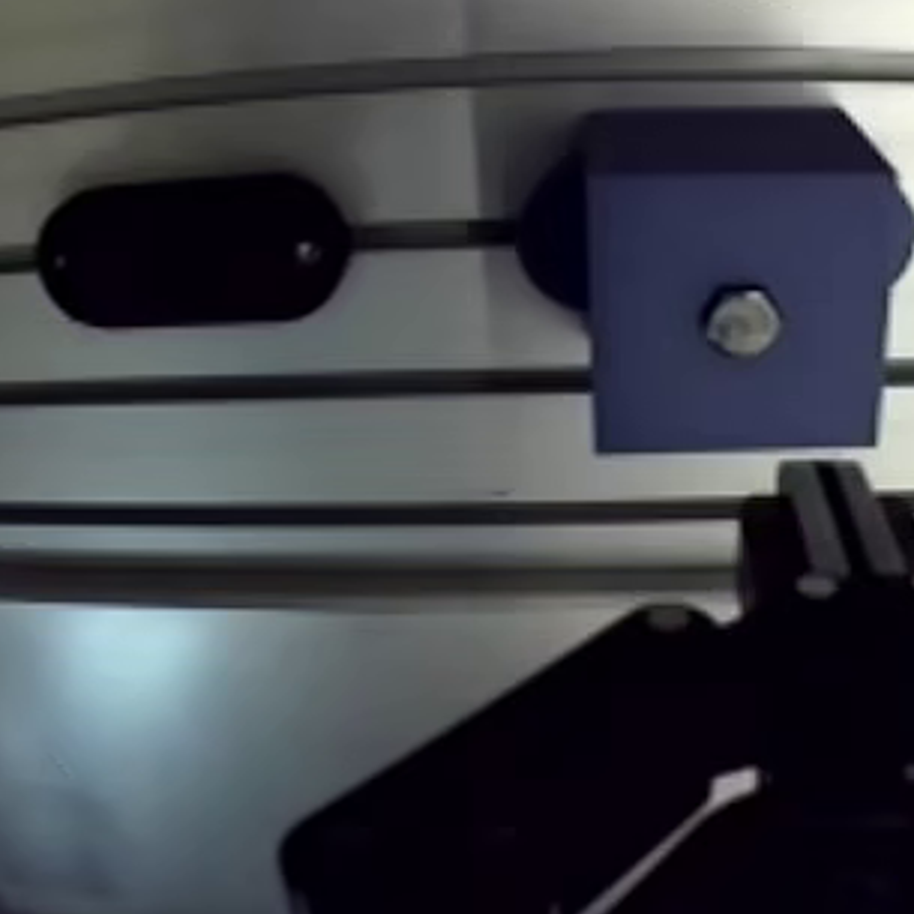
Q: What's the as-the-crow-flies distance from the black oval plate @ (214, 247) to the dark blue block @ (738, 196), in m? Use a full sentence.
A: The real-world distance between the black oval plate @ (214, 247) and the dark blue block @ (738, 196) is approximately 0.163 metres.
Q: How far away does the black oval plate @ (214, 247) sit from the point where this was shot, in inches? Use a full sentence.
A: Relative to the camera, the black oval plate @ (214, 247) sits at a depth of 13.0 inches.
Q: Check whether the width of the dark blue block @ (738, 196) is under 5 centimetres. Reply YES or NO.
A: NO
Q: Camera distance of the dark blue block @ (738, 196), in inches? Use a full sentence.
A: The dark blue block @ (738, 196) appears at a camera distance of 10.5 inches.
